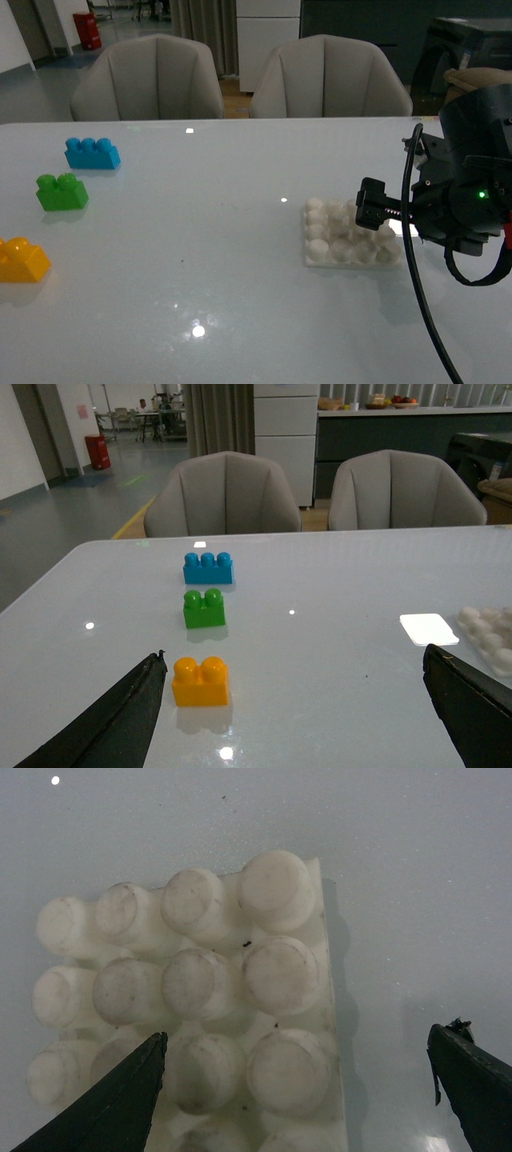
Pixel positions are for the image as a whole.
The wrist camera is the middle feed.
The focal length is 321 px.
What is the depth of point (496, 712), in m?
0.072
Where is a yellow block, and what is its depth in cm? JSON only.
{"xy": [201, 681], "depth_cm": 36.9}
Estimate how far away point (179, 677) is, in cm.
36.7
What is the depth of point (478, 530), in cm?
88.0
